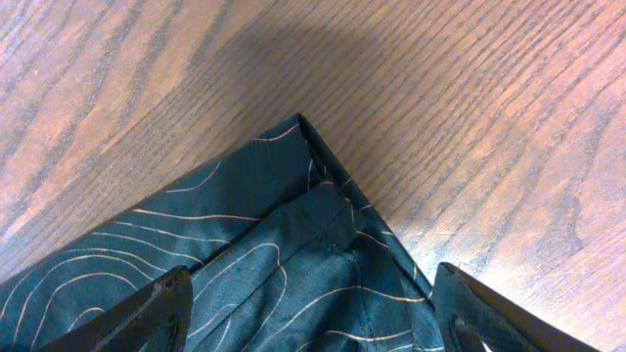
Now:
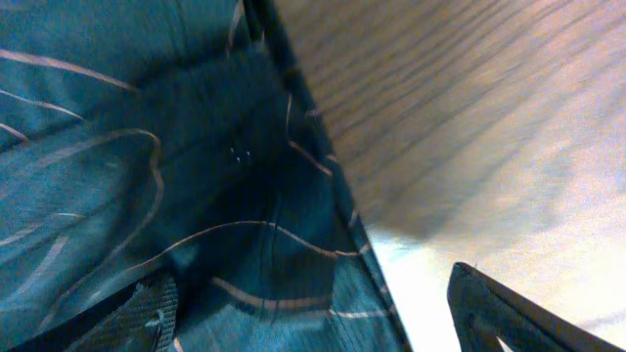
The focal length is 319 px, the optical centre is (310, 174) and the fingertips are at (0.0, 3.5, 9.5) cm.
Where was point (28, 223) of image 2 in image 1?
[211, 314]
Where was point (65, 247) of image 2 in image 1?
[230, 327]
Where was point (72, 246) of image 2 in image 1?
[234, 326]
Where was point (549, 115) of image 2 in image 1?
[543, 165]
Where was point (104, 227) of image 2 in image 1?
[252, 309]
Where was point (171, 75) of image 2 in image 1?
[280, 208]
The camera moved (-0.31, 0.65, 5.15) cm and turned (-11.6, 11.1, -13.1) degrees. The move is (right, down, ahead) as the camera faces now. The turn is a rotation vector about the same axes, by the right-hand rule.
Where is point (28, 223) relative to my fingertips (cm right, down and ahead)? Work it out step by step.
Match in image 1: (211, 314)
Lens distortion: small
With the camera's turn undone = (211, 314) rotated by (11.6, -11.1, 13.1) degrees = (123, 218)
Shift in x = 123 - 28 = 95 px
Pixels from centre = 123 - 310 = -187 px
Depth = (focal length × move right - pixels from centre × move ahead) / shift = (319 × (-0.31) - (-187) × 5.15) / 95 = (-98.89 - (-963.05)) / 95 = 864.16 / 95 = 9.1 cm
Right of the camera = (x - centre x) × depth / focal length = (28 - 310) × 9.1 / 319 = -8.0 cm
Down from the camera = (y - centre y) × depth / focal length = (223 - 174) × 9.1 / 319 = 1.4 cm
Offset = (right, down, depth) - fingertips = (-8.0, 1.4, 9.1) - (0.0, 3.5, 9.5) = (-8.0, -2.1, -0.4) cm
Between the fingers? no
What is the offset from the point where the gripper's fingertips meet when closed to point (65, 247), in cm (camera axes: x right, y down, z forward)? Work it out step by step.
Match in image 1: (230, 327)
Lens distortion: small
With the camera's turn undone = (230, 327) rotated by (11.6, -11.1, 13.1) degrees = (142, 234)
Shift in x = 142 - 65 = 77 px
Pixels from centre = 142 - 310 = -168 px
Depth = (focal length × move right - pixels from centre × move ahead) / shift = (319 × (-0.31) - (-168) × 5.15) / 77 = (-98.89 - (-865.2)) / 77 = 766.31 / 77 = 10.0 cm
Right of the camera ≈ -7.8 cm
Down from the camera ≈ 2.3 cm
Offset = (right, down, depth) - fingertips = (-7.8, 2.3, 10.0) - (0.0, 3.5, 9.5) = (-7.8, -1.2, 0.5) cm
Between the fingers? no
